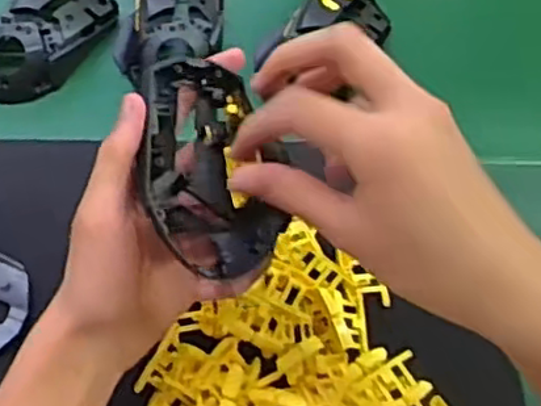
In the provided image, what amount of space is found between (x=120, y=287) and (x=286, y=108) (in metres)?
0.116

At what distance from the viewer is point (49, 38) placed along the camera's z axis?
532mm

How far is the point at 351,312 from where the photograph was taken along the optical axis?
50.0 cm

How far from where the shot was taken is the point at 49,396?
0.389 metres

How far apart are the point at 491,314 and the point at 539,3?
4.006 ft

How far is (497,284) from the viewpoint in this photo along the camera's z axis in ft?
1.187

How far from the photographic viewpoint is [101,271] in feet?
1.241

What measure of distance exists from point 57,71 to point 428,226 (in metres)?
0.297

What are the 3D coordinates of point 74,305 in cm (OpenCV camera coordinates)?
(-9.4, 4.9, 38.2)

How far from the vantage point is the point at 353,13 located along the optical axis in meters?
0.588

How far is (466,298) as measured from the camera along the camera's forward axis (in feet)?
1.220

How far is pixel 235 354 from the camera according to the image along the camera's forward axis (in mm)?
466

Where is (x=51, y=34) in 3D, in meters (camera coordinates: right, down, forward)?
(-0.150, -0.115, 0.533)

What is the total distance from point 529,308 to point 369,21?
28.2 cm

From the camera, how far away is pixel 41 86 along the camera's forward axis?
53.8cm

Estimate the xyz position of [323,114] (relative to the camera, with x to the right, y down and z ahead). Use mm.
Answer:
(22, -39, 357)
